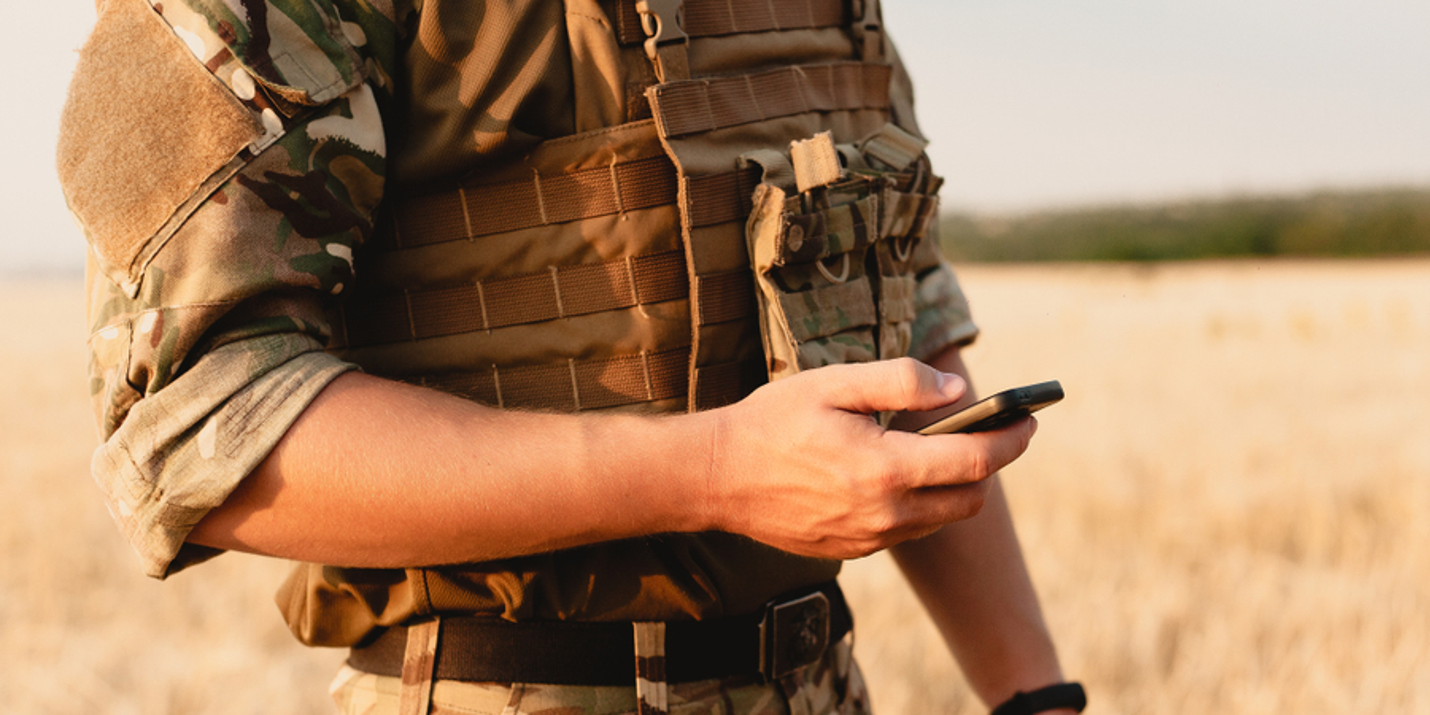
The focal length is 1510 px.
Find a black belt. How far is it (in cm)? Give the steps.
Position in the image: (615, 644)
Edges: (348, 663), (849, 629)
Span in the image = sqrt((849 - 348)**2 + (663 - 629)**2) = 502 px
Physical span ~ 29.0 cm
Depth = focal length * physical span / span in the image = 1510 * 29.0 / 502 = 87.2 cm
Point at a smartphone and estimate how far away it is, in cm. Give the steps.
Position in the image: (998, 409)
Edges: (919, 432), (1062, 388)
Span in the image = sqrt((1062 - 919)**2 + (432 - 388)**2) = 150 px
Physical span ~ 7.2 cm
Depth = focal length * physical span / span in the image = 1510 * 7.2 / 150 = 72.5 cm
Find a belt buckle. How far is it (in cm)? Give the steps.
Position in the image: (793, 634)
Edges: (763, 676), (822, 593)
Span in the image = sqrt((822 - 763)**2 + (676 - 593)**2) = 102 px
Physical span ~ 6.1 cm
Depth = focal length * physical span / span in the image = 1510 * 6.1 / 102 = 90.3 cm
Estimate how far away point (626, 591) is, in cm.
86.1
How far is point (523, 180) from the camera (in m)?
0.840
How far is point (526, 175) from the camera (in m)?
0.840
